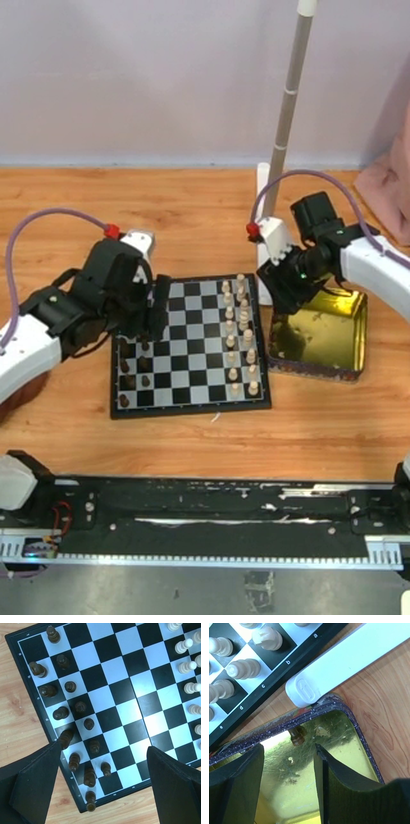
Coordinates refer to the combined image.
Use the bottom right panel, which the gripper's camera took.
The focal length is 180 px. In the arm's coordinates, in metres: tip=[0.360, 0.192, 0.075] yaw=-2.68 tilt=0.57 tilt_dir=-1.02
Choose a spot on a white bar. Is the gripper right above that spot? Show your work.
White bar: at (355, 652)
Going straight down, the gripper lands at: (292, 729)
Error right in the image ≈ 0.055 m
Error up in the image ≈ 0.074 m
Image right, in the arm's axes = (cos(yaw), sin(yaw)) = (cos(-2.68), sin(-2.68)) = (-0.895, -0.445)
Image up, in the arm's axes = (-sin(yaw), cos(yaw)) = (0.445, -0.895)
Move = error right × image right + error up × image up = 0.055 × (-0.895, -0.445) + 0.074 × (0.445, -0.895) = (-0.016, -0.091) m
New position = tip + move = (0.360, 0.192) + (-0.016, -0.091) = (0.344, 0.101) m
Length of the move = √((-0.016)² + (-0.091)²) = 0.092 m
Lined up (within 0.02 m)? 0.092 ≥ 0.02, so no
